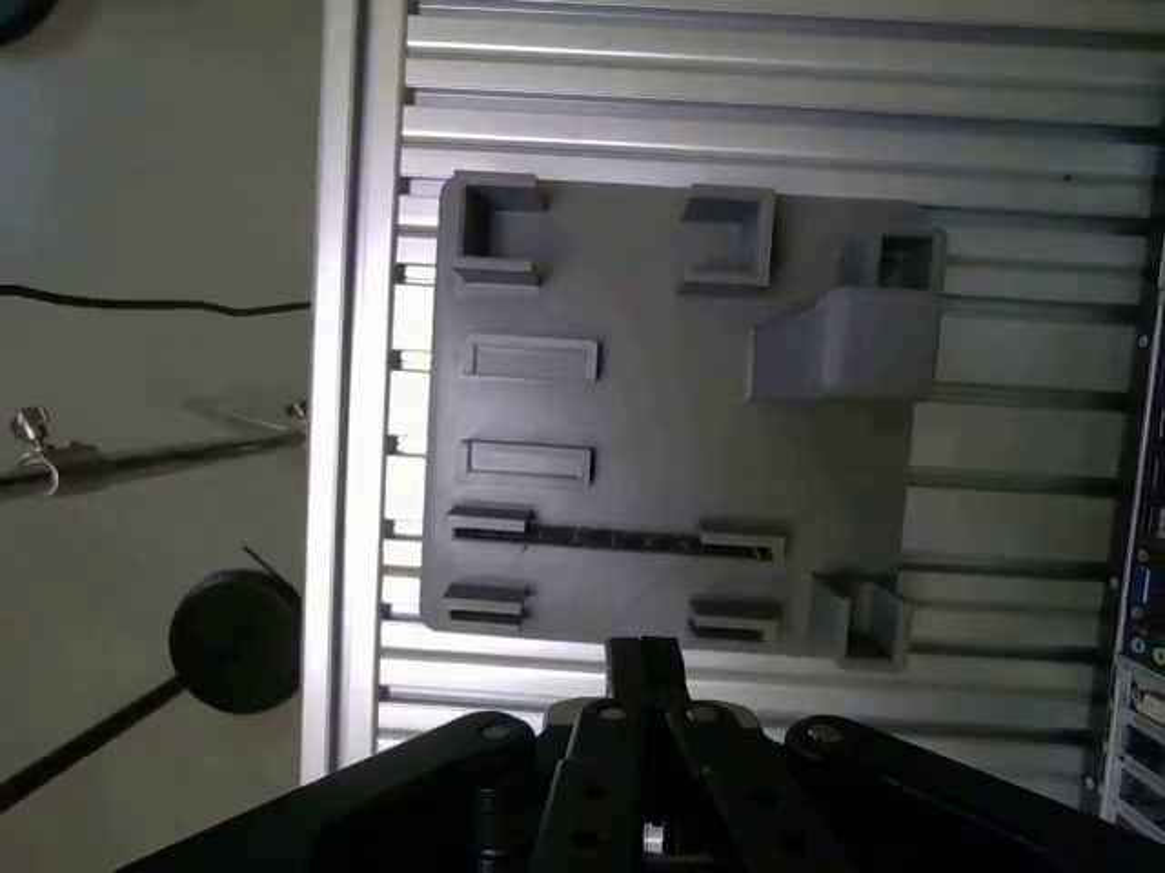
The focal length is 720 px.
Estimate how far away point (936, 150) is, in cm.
31.7
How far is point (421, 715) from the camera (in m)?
0.34
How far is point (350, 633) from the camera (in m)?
0.34
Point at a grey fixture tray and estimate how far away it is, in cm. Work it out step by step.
Location: (681, 377)
Edges: (432, 395), (909, 435)
Apparent span = √((909 − 432)² + (435 − 395)²) = 479 px
Actual span ≈ 21.5 cm
Distance = focal length × actual span / apparent span = 720 × 21.5 / 479 = 32.3 cm
